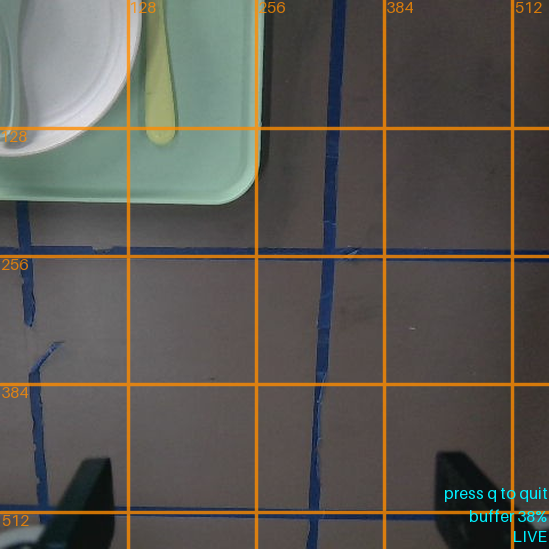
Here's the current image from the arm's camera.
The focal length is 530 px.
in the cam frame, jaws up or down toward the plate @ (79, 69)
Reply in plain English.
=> To aim directly at the plate @ (79, 69), the end effector must shift, in its own camera frame, up.
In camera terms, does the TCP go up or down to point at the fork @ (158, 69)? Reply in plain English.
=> To face the fork @ (158, 69) head-on, the arm should shift in its camera frame up.
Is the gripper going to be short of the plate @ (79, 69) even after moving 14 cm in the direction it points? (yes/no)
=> Yes.
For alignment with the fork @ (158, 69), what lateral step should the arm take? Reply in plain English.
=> Compared with the fingertips, the fork @ (158, 69) sits off to the side by 6.8 cm to the left.
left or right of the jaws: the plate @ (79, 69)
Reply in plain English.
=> To bring the tool in line with the plate @ (79, 69), nudge it left.
